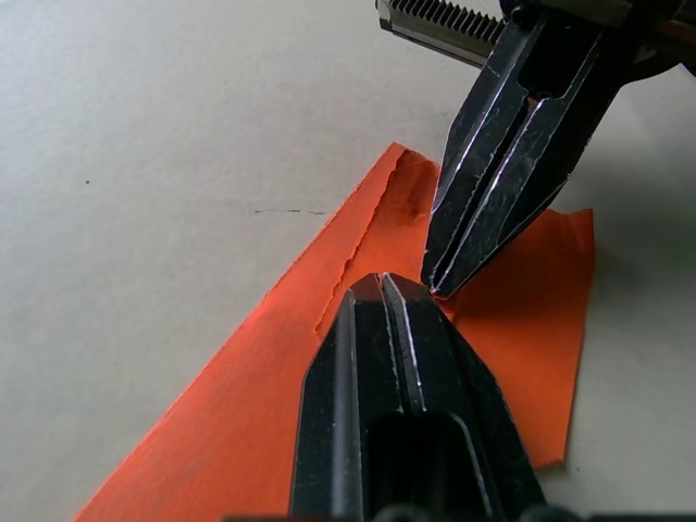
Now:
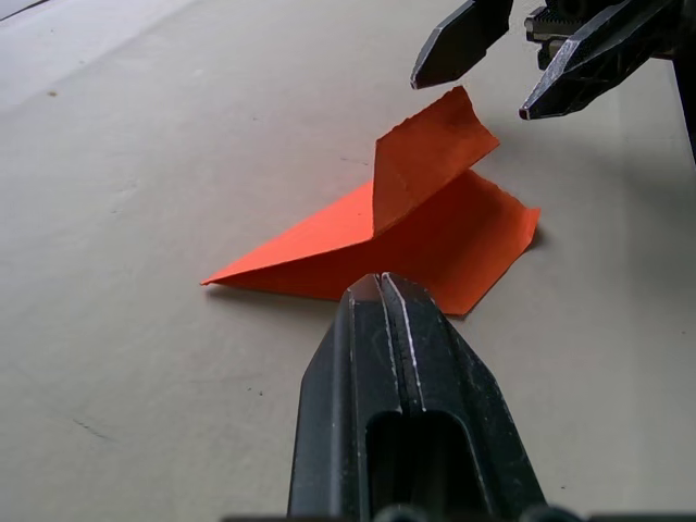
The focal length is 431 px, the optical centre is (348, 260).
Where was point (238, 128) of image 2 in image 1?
[60, 189]
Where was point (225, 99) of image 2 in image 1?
[31, 143]
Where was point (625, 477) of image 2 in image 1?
out of view
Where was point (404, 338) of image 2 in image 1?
on the gripper
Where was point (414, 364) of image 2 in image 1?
on the gripper
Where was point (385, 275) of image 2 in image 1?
on the gripper
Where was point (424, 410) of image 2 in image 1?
on the gripper
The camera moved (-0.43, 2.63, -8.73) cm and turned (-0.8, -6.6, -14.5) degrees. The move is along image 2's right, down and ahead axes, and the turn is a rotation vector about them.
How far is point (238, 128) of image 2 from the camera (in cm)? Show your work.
Match in image 1: (60, 189)
Lens distortion: small
Without the rotation = (60, 189) rotated by (0.8, 6.6, 14.5) degrees = (151, 128)
Disparity in x = 151 - 238 = -87 px
Pixels from centre = 151 - 348 = -197 px
Depth = (focal length * move right - pixels from centre * move ahead) / disparity = (431 * (-0.43) - (-197) * (-8.73)) / (-87) = (-185.33 - 1719.81) / (-87) = -1905.14 / (-87) = 21.9 cm
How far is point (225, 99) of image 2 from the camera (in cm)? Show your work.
Match in image 1: (31, 143)
Lens distortion: small
Without the rotation = (31, 143) rotated by (0.8, 6.6, 14.5) degrees = (136, 80)
Disparity in x = 136 - 225 = -89 px
Pixels from centre = 136 - 348 = -212 px
Depth = (focal length * move right - pixels from centre * move ahead) / disparity = (431 * (-0.43) - (-212) * (-8.73)) / (-89) = (-185.33 - 1850.76) / (-89) = -2036.09 / (-89) = 22.9 cm
